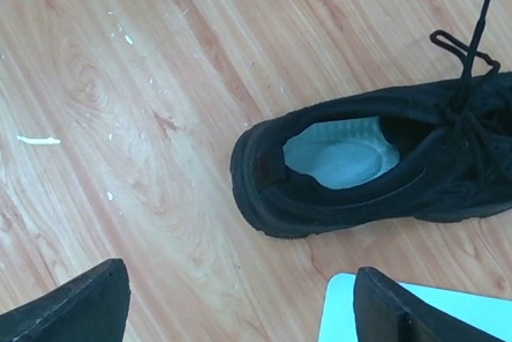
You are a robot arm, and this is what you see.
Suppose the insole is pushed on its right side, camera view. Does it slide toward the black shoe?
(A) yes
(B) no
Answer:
B
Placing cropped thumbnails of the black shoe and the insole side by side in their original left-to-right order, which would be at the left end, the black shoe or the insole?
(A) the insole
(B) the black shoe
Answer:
A
